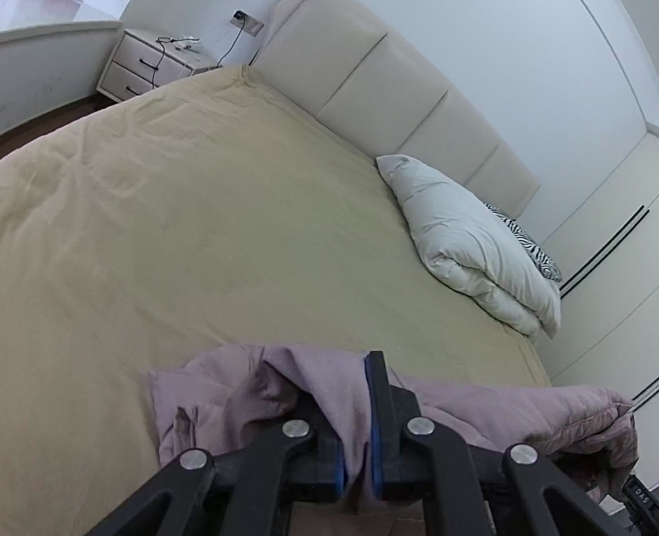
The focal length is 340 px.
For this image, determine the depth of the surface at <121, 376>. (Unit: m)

Looks like 0.251 meters.

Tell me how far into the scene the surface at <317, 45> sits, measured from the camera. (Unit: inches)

It's 54.3 inches away.

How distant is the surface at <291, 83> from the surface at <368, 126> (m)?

I'd say 0.446 meters.

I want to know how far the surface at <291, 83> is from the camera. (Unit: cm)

Somewhere near 146.4 centimeters.

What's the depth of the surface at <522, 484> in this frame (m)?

Somewhere near 0.050 meters.

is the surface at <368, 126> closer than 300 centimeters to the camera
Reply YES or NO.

YES.

